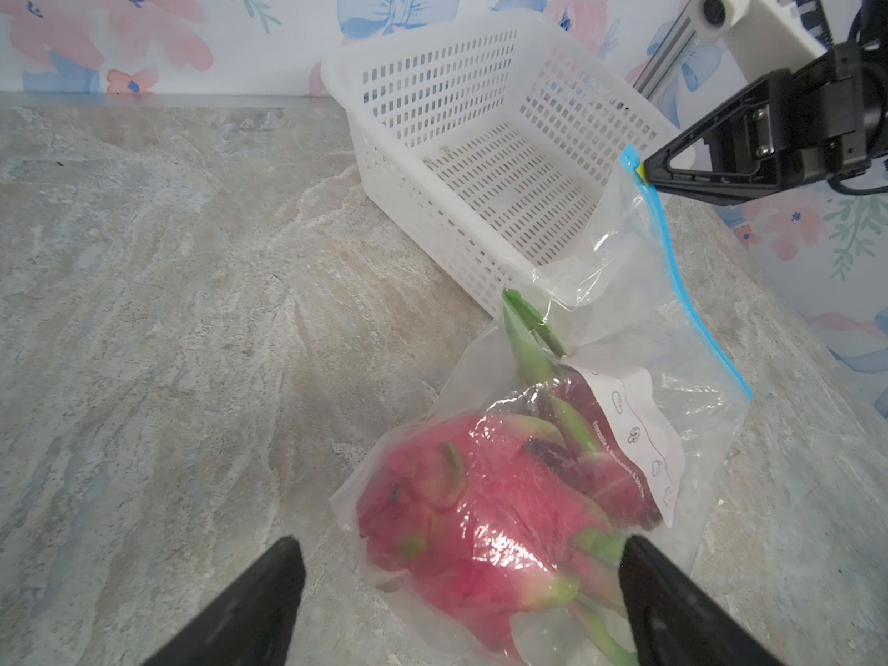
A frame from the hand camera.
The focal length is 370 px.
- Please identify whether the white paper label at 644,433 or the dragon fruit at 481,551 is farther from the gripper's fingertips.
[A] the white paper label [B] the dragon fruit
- A
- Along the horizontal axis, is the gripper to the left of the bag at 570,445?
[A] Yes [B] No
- A
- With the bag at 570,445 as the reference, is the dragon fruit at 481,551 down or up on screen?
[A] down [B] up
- A
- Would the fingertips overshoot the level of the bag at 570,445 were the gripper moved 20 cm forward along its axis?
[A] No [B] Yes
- B
